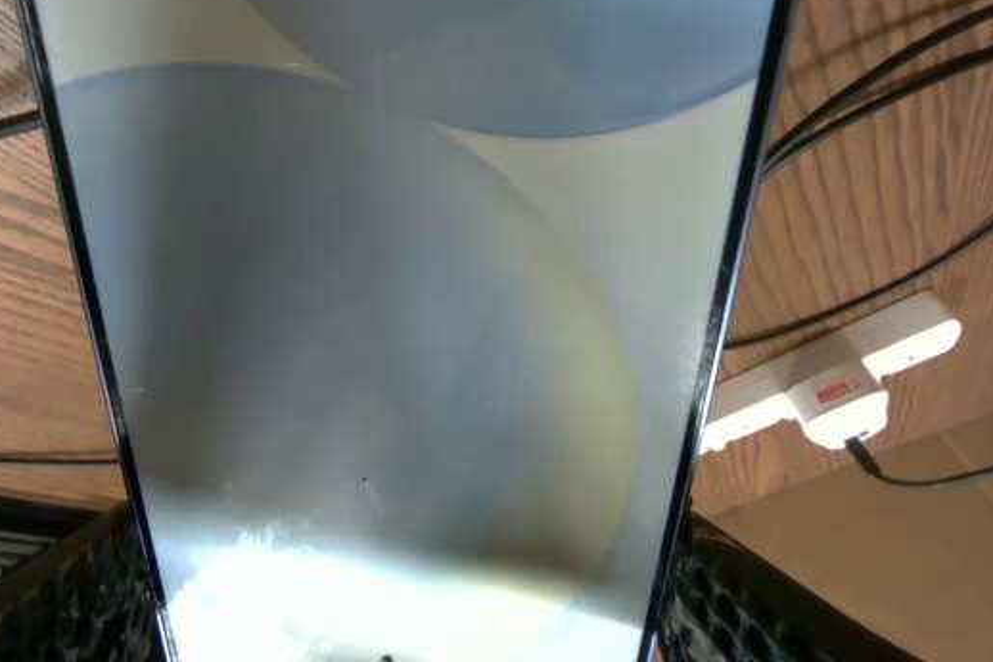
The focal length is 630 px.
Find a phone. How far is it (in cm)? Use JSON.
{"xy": [405, 169], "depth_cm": 6.5}
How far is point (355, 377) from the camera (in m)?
0.07
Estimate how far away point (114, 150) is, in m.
0.07
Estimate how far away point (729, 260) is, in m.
0.07
